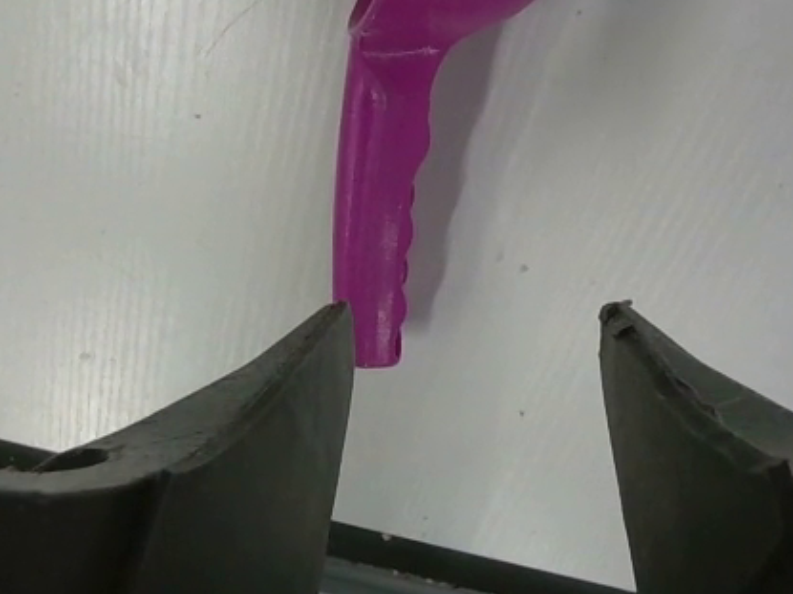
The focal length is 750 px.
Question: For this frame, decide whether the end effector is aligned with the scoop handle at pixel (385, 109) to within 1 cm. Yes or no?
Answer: no

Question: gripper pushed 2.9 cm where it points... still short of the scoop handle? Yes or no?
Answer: yes

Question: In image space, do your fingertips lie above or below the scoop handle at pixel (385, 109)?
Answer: below

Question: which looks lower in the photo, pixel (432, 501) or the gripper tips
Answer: pixel (432, 501)

